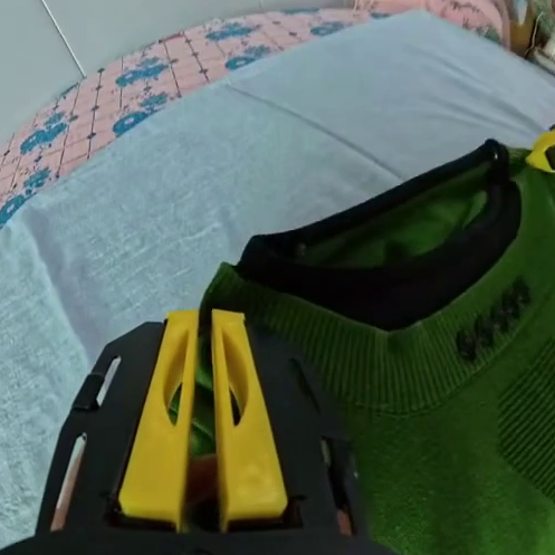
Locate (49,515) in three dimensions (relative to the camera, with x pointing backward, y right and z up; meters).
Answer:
(-0.041, -0.045, -0.050)

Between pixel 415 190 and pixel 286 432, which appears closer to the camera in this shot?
pixel 286 432

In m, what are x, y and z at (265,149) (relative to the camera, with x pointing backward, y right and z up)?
(-0.263, -0.007, 0.110)

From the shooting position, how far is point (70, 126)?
330 millimetres

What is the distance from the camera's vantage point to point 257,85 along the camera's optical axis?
1.051ft

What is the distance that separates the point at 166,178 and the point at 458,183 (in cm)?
23.8

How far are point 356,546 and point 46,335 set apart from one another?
0.225 metres

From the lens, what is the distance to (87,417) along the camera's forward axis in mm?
64

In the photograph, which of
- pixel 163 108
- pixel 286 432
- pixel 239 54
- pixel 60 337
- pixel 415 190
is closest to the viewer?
pixel 286 432

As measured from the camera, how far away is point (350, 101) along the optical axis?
29.9cm

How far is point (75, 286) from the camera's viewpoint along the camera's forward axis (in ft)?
0.652

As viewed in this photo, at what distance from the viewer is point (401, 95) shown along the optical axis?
307 mm

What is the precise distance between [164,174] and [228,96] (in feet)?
0.427

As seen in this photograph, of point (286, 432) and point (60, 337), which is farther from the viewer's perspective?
point (60, 337)

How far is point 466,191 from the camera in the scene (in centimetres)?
23.1

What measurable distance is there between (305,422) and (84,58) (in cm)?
61.3

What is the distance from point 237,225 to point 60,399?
170mm

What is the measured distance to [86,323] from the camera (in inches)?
7.23

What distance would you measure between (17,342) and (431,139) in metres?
0.392

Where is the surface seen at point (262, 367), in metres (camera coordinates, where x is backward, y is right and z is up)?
(-0.092, -0.004, -0.027)

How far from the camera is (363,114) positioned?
0.287 meters

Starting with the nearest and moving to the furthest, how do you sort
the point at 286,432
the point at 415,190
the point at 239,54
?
the point at 286,432, the point at 415,190, the point at 239,54
